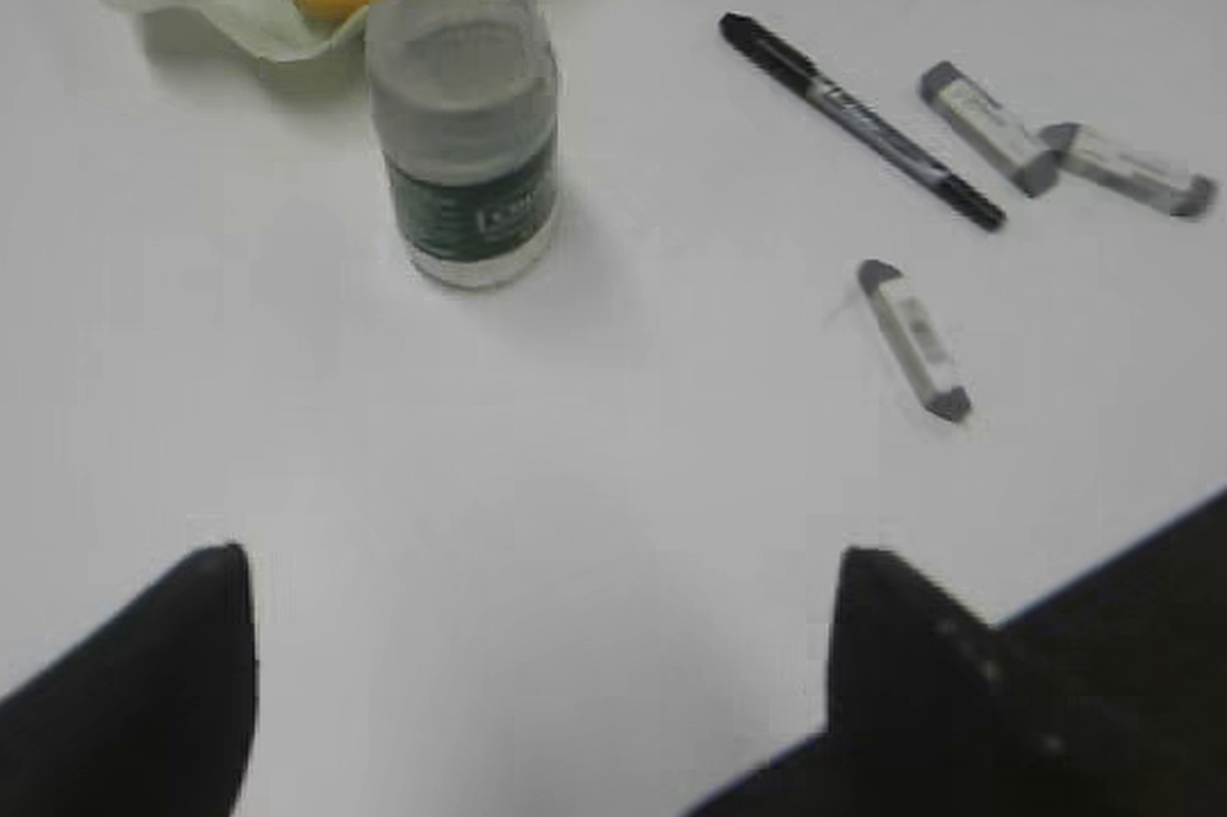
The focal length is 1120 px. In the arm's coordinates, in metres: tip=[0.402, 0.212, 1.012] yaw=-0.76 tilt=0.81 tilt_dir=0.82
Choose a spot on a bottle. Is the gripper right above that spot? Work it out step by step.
Bottle: pixel (463, 96)
Where the gripper would land: (532, 790)
Error right in the picture: about -0.021 m
Error up in the picture: about 0.175 m
Picture right, in the arm's axes = (cos(yaw), sin(yaw)) = (cos(-0.76), sin(-0.76)) = (0.725, -0.689)
Picture up, in the arm's axes = (-sin(yaw), cos(yaw)) = (0.689, 0.725)
Move = error right * picture right + error up * picture up = -0.021 * (0.725, -0.689) + 0.175 * (0.689, 0.725) = (0.105, 0.141) m
Target = tip + move = (0.402, 0.212) + (0.105, 0.141) = (0.507, 0.353) m
Distance to move = sqrt(0.105^2 + 0.141^2) = 0.176 m
Lined up (within 0.02 m)? 0.176 >= 0.02, so no
